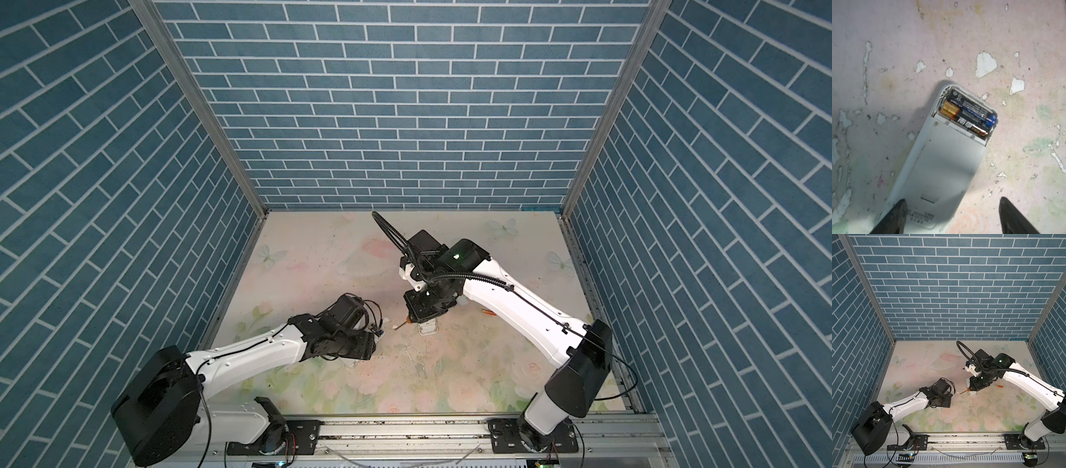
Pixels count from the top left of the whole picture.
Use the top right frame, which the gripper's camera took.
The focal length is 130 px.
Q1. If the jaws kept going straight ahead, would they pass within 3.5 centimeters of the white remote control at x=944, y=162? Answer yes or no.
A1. Yes.

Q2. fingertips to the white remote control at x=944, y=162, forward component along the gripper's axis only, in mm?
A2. About 16 millimeters.

